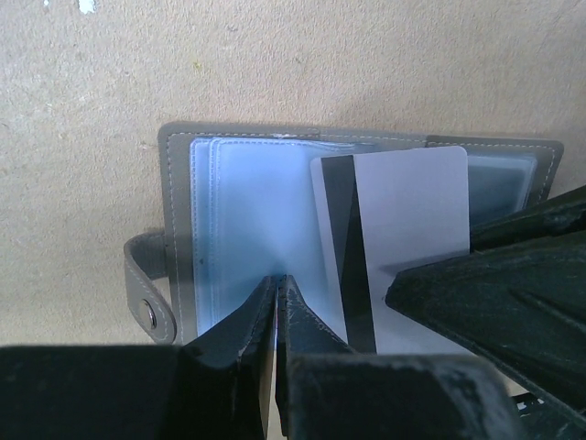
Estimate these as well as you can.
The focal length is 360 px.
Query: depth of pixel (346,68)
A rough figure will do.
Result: Depth: 5 in.
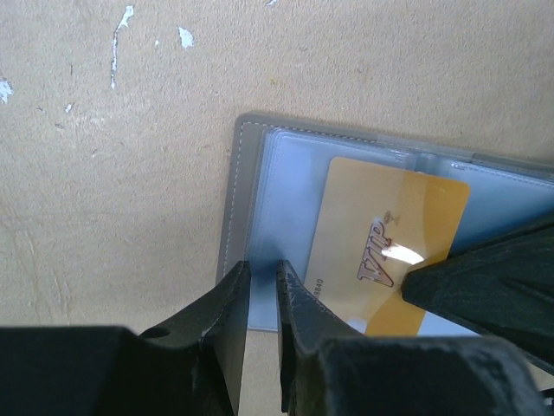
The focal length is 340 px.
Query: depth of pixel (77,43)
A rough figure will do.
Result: Depth: 5 in.
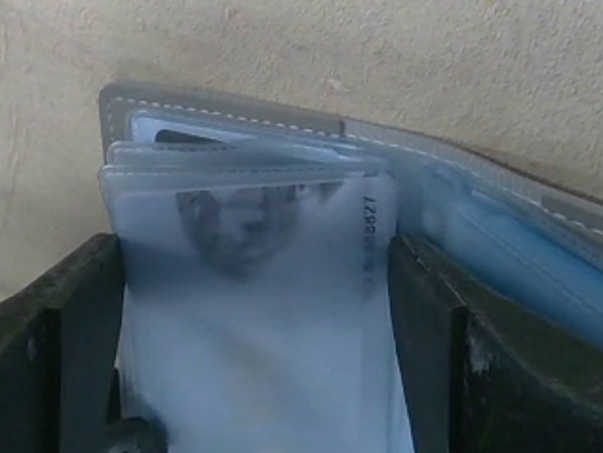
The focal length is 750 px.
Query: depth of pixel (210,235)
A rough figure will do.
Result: Depth: 6 in.
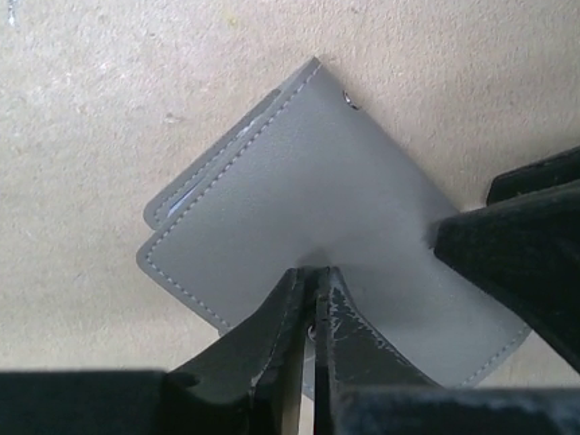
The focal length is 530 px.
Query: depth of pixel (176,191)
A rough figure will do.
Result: Depth: 7 in.
